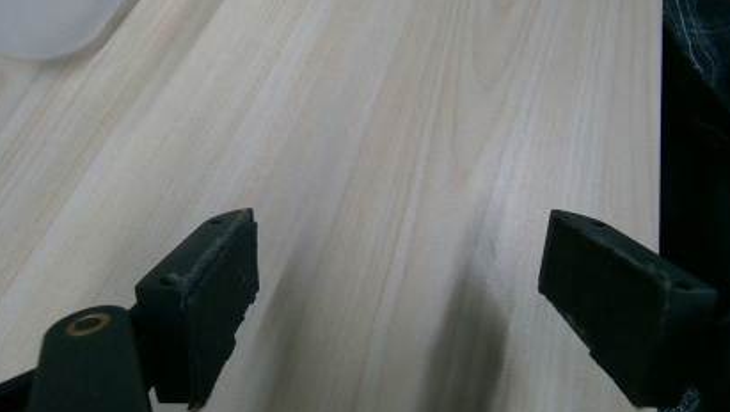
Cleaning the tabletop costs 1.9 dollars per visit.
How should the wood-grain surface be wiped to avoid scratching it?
Gently, with a soft cloth

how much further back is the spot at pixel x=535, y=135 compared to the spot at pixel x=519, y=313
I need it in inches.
0.9 inches

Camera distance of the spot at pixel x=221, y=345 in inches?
3.0 inches

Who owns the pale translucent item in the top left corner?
Can't tell from the photo

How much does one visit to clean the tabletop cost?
One visit costs 1.9 dollars.

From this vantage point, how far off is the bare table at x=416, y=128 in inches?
5.6 inches

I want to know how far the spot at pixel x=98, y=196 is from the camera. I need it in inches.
4.9 inches

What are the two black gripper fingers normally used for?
They are used to grasp and hold objects.

